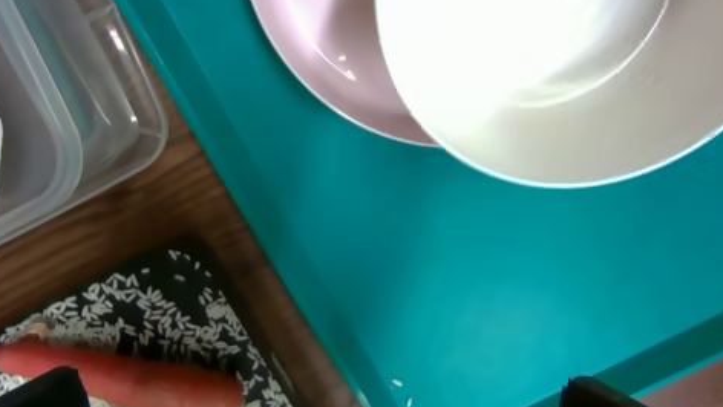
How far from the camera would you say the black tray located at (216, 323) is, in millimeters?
I'd say 257 mm.

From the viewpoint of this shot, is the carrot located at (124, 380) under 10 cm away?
No.

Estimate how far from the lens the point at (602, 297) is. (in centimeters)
I'd estimate 28 cm.

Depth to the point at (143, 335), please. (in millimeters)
Somewhere near 255 mm.

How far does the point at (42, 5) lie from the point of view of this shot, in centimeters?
21 cm, roughly.

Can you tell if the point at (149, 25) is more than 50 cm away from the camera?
No.

